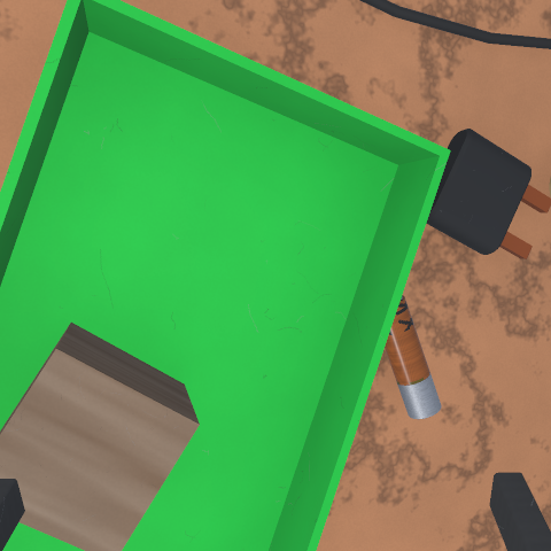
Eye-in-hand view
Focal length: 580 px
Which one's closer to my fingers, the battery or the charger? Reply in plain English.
That's the battery.
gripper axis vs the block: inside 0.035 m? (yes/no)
No
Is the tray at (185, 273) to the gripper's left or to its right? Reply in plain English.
Left!
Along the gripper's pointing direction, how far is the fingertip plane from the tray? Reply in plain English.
Still 0.111 m.
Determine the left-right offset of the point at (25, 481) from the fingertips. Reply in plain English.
Something like 0.067 m left.
